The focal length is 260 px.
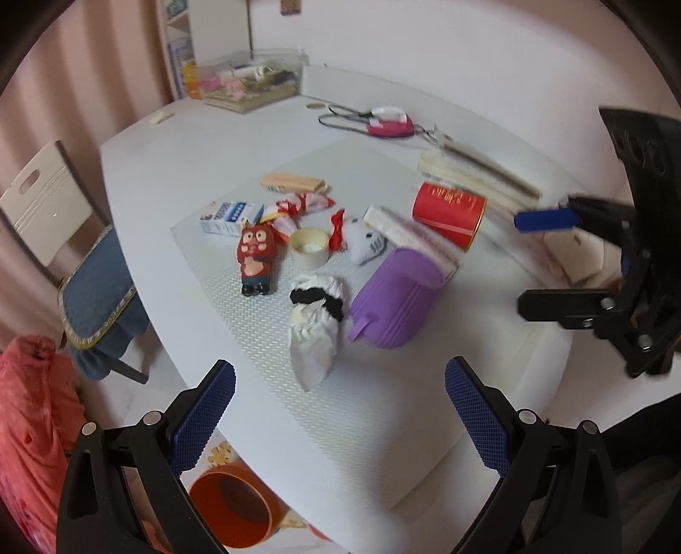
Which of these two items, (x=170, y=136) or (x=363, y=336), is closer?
(x=363, y=336)

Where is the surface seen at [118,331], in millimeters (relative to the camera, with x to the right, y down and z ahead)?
(-705, 124, 618)

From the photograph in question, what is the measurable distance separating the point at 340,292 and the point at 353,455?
14.2 centimetres

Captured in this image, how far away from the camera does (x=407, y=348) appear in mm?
233

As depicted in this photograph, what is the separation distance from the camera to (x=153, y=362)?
0.895 meters

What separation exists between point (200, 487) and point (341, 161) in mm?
813

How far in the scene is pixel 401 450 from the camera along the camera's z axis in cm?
18.6

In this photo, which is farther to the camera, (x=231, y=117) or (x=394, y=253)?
(x=231, y=117)

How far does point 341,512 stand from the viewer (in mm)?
159

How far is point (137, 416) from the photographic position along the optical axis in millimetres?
765

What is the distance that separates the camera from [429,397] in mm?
210

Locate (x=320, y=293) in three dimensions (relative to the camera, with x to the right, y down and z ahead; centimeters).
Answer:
(-1.5, 0.1, 22.2)

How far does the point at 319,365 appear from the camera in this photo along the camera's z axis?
0.669ft

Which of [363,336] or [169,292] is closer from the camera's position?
[363,336]

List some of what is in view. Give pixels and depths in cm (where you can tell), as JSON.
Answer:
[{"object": "orange bin", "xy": [232, 507]}, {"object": "small blue-white box", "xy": [230, 216], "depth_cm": 28.1}, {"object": "tape roll", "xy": [309, 246], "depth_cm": 28.3}, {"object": "chair", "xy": [64, 238]}, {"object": "clear box", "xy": [251, 81]}, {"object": "white mat", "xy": [273, 350], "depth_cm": 23.1}]

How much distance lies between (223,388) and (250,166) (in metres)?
0.394

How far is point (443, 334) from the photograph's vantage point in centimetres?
24.0

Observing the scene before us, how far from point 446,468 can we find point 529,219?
218 millimetres
